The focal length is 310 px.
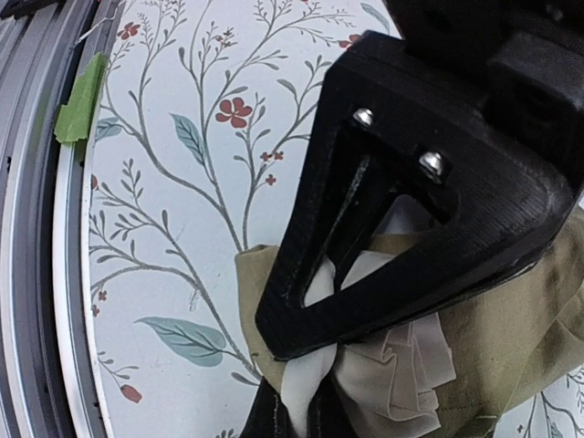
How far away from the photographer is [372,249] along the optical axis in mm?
110

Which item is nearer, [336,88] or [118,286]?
[336,88]

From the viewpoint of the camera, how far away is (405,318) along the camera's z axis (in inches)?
2.77

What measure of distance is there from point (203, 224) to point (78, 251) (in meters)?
0.073

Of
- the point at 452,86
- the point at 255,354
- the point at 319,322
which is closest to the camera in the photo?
the point at 452,86

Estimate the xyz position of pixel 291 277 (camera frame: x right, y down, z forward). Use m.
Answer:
(-0.001, 0.016, 0.081)

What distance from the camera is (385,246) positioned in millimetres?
111

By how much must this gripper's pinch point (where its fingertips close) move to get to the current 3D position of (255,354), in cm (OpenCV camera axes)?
(-1.4, -0.7, 0.3)

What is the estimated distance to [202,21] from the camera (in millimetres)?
144

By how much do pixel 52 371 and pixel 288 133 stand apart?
0.157 m

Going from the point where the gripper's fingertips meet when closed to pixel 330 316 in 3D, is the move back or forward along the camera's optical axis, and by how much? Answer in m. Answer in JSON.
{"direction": "back", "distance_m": 0.023}

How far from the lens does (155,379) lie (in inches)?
3.71

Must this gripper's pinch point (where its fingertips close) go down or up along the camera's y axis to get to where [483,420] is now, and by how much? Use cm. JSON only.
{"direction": "down", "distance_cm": 3.1}

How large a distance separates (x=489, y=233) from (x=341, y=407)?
0.053 m

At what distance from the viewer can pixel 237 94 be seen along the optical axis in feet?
0.429

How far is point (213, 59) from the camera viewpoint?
13.6cm

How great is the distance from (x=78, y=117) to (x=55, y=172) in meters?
0.032

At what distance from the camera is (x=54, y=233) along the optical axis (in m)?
0.122

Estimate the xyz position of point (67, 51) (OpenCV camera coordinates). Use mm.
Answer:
(-147, -108, 146)

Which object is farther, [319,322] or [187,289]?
[187,289]

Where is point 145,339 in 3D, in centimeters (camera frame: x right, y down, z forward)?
(-5.4, 4.4, 9.8)

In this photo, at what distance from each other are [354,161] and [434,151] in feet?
0.092

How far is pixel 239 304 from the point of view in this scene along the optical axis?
0.344ft

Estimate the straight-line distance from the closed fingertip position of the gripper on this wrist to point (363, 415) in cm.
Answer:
2.5

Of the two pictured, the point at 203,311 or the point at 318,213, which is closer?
the point at 318,213

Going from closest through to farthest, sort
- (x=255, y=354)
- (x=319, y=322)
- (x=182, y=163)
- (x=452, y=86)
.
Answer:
(x=452, y=86) → (x=319, y=322) → (x=255, y=354) → (x=182, y=163)

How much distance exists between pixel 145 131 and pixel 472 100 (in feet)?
0.402
